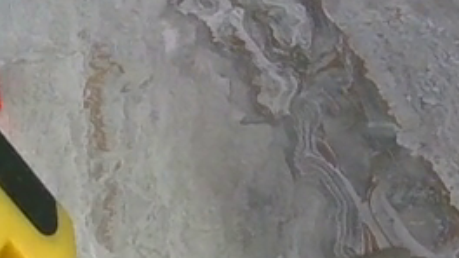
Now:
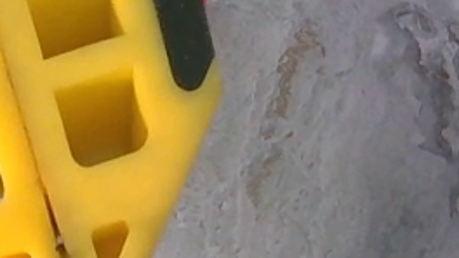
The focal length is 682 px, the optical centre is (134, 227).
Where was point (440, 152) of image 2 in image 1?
[262, 119]
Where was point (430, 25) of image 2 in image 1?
[210, 0]
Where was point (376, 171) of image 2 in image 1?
[210, 165]
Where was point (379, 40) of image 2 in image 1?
[169, 35]
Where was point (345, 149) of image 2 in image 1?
[174, 156]
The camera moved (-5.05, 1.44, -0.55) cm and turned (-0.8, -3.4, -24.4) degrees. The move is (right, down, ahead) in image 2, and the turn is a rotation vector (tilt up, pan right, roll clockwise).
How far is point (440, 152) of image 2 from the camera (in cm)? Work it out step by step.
Same point in image 1: (262, 119)
Lens distortion: small
Corrected for the turn = (262, 119) rotated by (0.8, 3.4, 24.4) degrees = (339, 180)
Parallax in x = 339 − 440 = -101 px
Pixels from centre = 339 − 134 = 205 px
Depth = (focal length × move right − pixels from centre × move ahead) / parallax = (682 × (-5.05) − 205 × (-0.55)) / (-101) = (-3444.1 − (-112.75)) / (-101) = -3331.35 / (-101) = 33.0 cm
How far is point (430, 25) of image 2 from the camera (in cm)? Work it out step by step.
Same point in image 1: (210, 0)
Lens distortion: small
Corrected for the turn = (210, 0) rotated by (0.8, 3.4, 24.4) degrees = (341, 48)
Parallax in x = 341 − 430 = -89 px
Pixels from centre = 341 − 134 = 207 px
Depth = (focal length × move right − pixels from centre × move ahead) / parallax = (682 × (-5.05) − 207 × (-0.55)) / (-89) = (-3444.1 − (-113.85)) / (-89) = -3330.25 / (-89) = 37.4 cm
